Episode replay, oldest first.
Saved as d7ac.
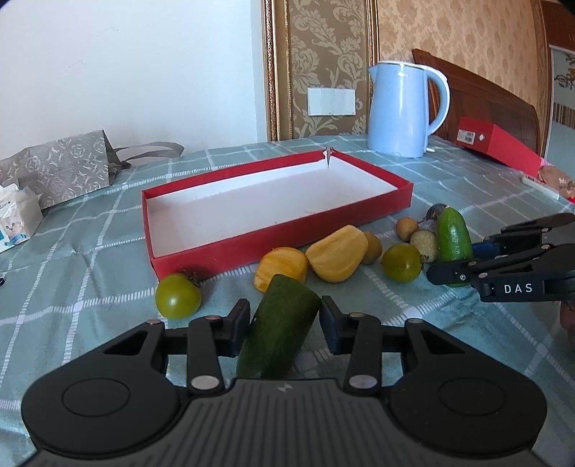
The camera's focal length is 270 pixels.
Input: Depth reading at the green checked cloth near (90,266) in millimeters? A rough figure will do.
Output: The depth is 242 millimeters.
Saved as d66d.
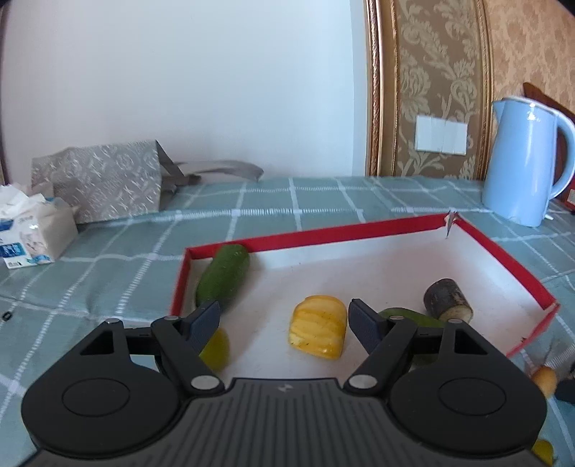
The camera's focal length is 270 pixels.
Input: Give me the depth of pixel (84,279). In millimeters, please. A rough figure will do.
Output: That's 254 millimeters.
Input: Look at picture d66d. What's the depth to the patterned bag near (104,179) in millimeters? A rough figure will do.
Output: About 369 millimeters from the camera.
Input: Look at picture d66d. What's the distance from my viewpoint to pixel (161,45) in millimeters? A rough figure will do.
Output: Its depth is about 507 millimeters.
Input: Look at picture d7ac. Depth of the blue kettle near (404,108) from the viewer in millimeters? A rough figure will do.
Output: Its depth is about 525 millimeters.
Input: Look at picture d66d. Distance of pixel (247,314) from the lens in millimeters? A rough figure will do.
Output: The camera is 214 millimeters from pixel (247,314).
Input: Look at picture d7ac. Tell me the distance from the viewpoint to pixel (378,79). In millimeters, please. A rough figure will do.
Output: Estimated at 531 millimeters.
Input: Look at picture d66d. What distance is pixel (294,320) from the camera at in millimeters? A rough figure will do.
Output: It's 182 millimeters away.
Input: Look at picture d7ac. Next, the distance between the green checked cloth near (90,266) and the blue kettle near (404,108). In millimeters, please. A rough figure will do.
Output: Somewhere around 660 millimeters.
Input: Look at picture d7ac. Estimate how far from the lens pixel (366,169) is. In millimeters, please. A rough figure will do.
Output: Depth: 390 millimeters.
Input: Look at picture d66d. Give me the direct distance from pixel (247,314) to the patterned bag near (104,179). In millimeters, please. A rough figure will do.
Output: approx 352 millimeters
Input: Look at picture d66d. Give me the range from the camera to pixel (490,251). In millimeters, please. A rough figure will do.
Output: Depth: 235 millimeters.
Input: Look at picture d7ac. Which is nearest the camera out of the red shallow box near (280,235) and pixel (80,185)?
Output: Pretty sure it's the red shallow box near (280,235).
